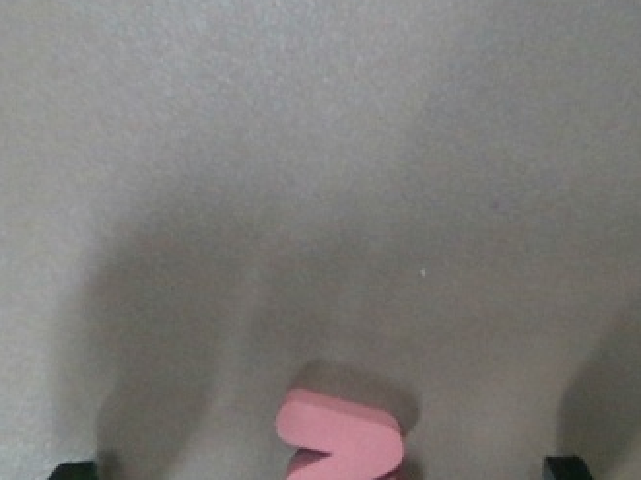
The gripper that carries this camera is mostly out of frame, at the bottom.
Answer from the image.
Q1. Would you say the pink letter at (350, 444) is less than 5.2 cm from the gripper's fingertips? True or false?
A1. true

